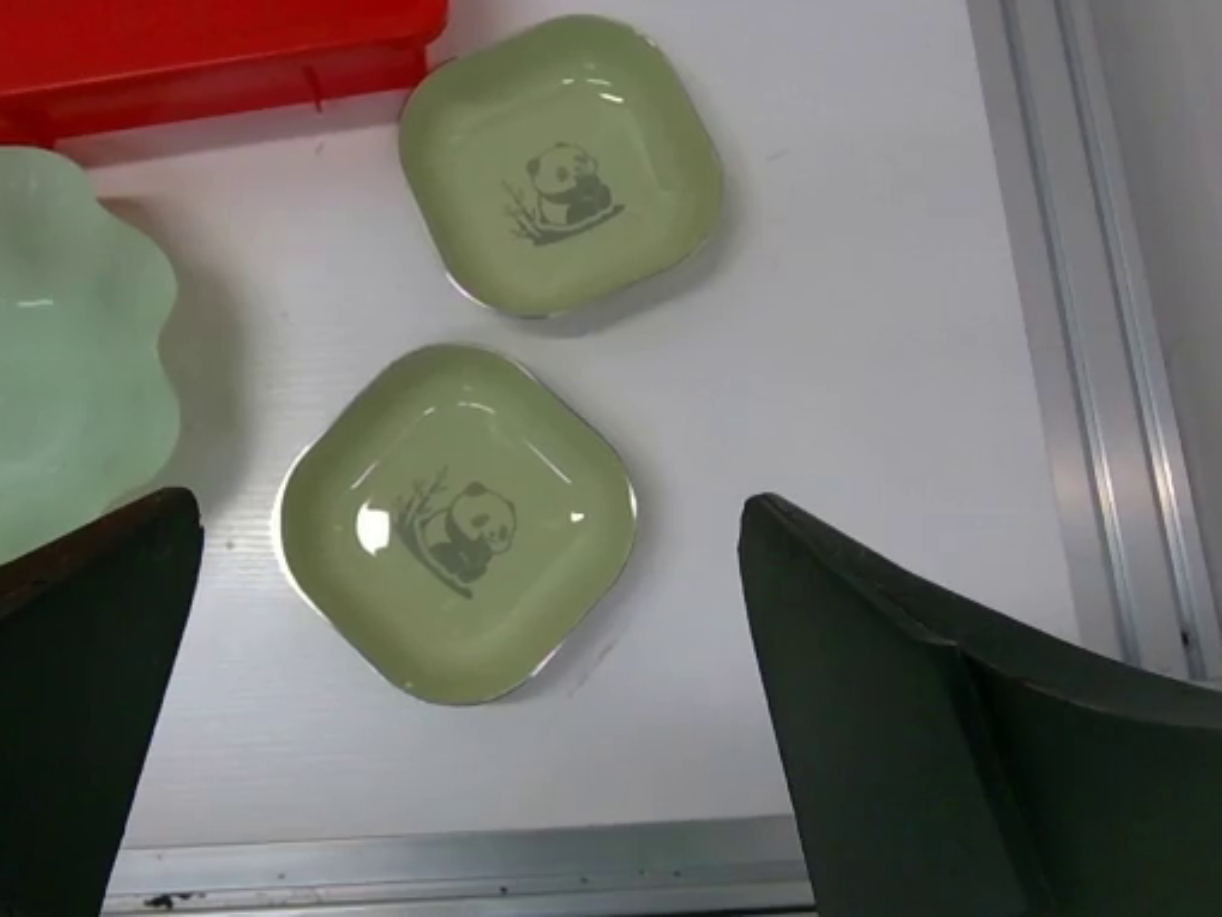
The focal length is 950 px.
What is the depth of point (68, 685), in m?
0.105
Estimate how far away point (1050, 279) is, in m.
0.476
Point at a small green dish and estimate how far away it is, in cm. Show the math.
Pixel: (457, 524)
Edge pixels: (349, 638), (566, 408)
Size in the image = sqrt((566 - 349)^2 + (638 - 408)^2) = 316 px
Actual size ≈ 14.7 cm
Distance = focal length * actual size / size in the image = 950 * 14.7 / 316 = 44.2 cm
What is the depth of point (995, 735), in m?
0.072
